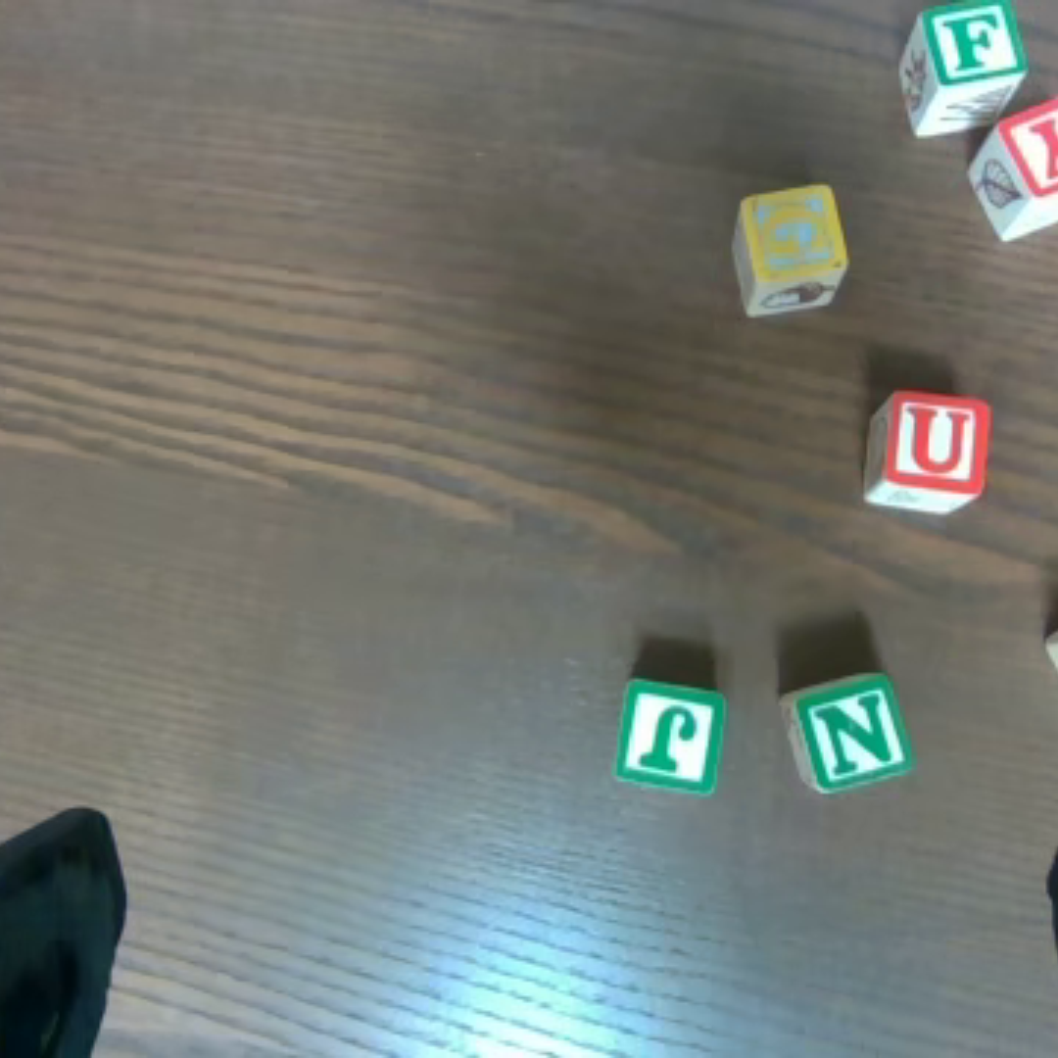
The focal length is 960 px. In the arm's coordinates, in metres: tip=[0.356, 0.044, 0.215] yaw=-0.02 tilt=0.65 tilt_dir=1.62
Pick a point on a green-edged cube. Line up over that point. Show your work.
Green-edged cube: pixel (671, 736)
Where the gripper would land: (606, 763)
Error right in the picture ~ 0.020 m
Error up in the picture ~ 0.009 m
Picture right, in the arm's axes = (cos(yaw), sin(yaw)) = (cos(-0.02), sin(-0.02)) = (1.000, -0.020)
Picture up, in the arm's axes = (-sin(yaw), cos(yaw)) = (0.020, 1.000)
Move = error right * picture right + error up * picture up = 0.020 * (1.000, -0.020) + 0.009 * (0.020, 1.000) = (0.020, 0.009) m
Target = tip + move = (0.356, 0.044) + (0.020, 0.009) = (0.376, 0.053) m
Distance to move = sqrt(0.020**2 + 0.009**2) = 0.022 m
Lined up before the move (within 0.02 m)? 0.022 >= 0.02, so no
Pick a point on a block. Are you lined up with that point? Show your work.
Block: pixel (965, 57)
Where the gripper would land: (606, 763)
Error right in the picture ~ 0.120 m
Error up in the picture ~ 0.233 m
Picture right, in the arm's axes = (cos(yaw), sin(yaw)) = (cos(-0.02), sin(-0.02)) = (1.000, -0.020)
Picture up, in the arm's axes = (-sin(yaw), cos(yaw)) = (0.020, 1.000)
Move = error right * picture right + error up * picture up = 0.120 * (1.000, -0.020) + 0.233 * (0.020, 1.000) = (0.125, 0.231) m
Target = tip + move = (0.356, 0.044) + (0.125, 0.231) = (0.481, 0.275) m
Distance to move = sqrt(0.125**2 + 0.231**2) = 0.263 m
Lined up (within 0.02 m)? 0.263 >= 0.02, so no
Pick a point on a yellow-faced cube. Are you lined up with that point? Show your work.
Yellow-faced cube: pixel (789, 236)
Where the gripper would land: (606, 763)
Error right in the picture ~ 0.060 m
Error up in the picture ~ 0.169 m
Picture right, in the arm's axes = (cos(yaw), sin(yaw)) = (cos(-0.02), sin(-0.02)) = (1.000, -0.020)
Picture up, in the arm's axes = (-sin(yaw), cos(yaw)) = (0.020, 1.000)
Move = error right * picture right + error up * picture up = 0.060 * (1.000, -0.020) + 0.169 * (0.020, 1.000) = (0.063, 0.168) m
Target = tip + move = (0.356, 0.044) + (0.063, 0.168) = (0.419, 0.212) m
Distance to move = sqrt(0.063**2 + 0.168**2) = 0.179 m
Lined up (within 0.02 m)? 0.179 >= 0.02, so no
